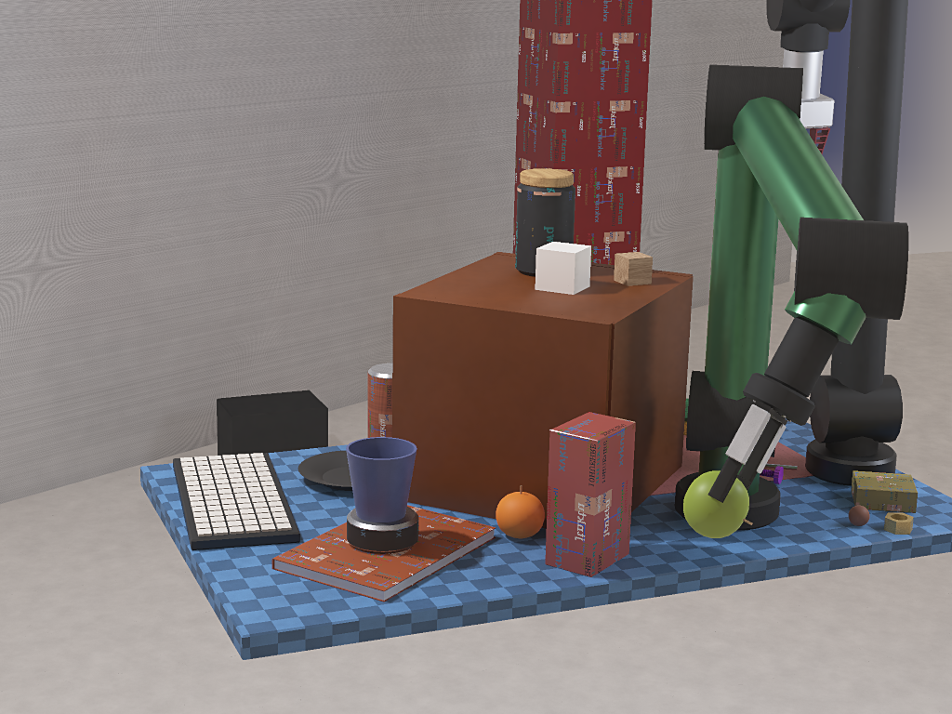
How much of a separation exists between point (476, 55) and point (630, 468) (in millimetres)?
3742

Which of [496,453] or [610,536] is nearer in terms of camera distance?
[610,536]

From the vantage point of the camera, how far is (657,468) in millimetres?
2133

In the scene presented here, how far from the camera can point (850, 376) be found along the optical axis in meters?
2.160

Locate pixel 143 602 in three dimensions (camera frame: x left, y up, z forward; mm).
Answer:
(781, -578, 3780)

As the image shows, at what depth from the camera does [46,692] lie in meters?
3.342

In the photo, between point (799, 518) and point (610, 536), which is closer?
point (610, 536)

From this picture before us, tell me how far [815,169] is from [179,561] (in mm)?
2624

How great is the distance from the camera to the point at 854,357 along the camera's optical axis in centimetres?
215.2

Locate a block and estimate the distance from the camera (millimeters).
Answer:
[562,268], 2040 millimeters

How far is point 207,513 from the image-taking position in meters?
1.985

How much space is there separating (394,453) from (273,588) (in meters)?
0.223

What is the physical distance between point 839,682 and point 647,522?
1.618 meters

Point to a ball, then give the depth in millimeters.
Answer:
[859,515], 2015 millimeters

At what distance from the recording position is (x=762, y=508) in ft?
6.579

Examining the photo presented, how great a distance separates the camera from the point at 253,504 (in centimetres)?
201.5

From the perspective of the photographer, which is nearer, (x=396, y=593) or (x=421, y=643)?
(x=396, y=593)

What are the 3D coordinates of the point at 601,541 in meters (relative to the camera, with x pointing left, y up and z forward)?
(-0.144, -0.213, 1.857)

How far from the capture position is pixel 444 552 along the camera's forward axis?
6.173 ft
